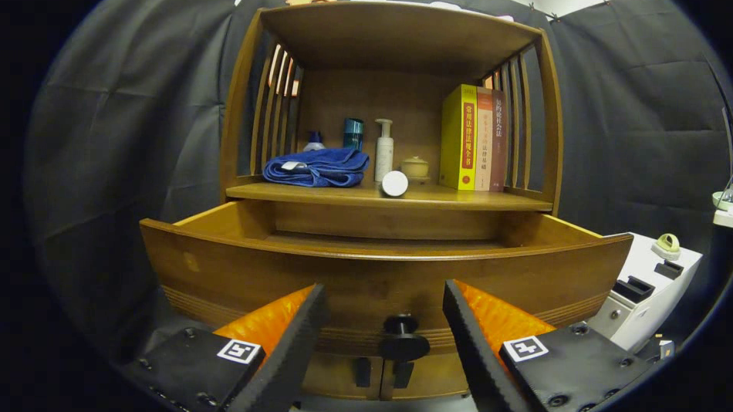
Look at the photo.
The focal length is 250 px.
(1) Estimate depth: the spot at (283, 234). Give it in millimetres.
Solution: 605mm
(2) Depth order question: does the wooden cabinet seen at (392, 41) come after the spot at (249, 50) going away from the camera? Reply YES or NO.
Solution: YES
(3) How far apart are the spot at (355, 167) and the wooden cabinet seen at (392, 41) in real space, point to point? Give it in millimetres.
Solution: 398mm
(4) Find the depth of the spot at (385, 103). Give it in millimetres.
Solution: 763mm
